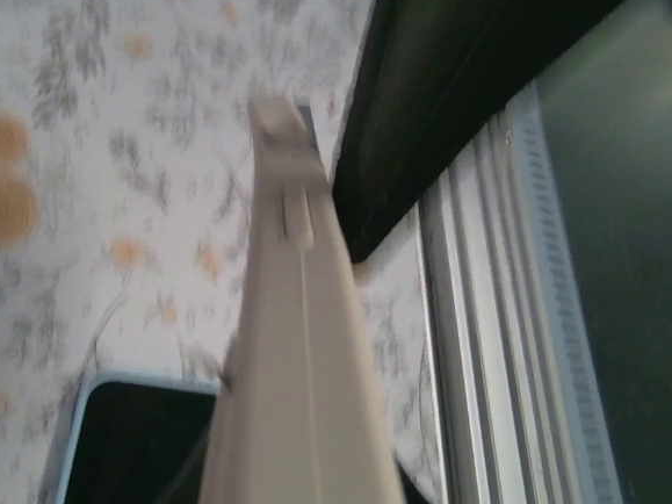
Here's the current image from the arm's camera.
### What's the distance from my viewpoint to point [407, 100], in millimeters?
Maybe 73 mm.

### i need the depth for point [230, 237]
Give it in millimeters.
297 mm, roughly.

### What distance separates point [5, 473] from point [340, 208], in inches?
Close to 8.5 in.

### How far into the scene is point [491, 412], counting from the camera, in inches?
Roughly 13.7 in.

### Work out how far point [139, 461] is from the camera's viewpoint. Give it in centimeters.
6.5 cm from the camera.

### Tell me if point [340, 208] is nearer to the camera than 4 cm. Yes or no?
no

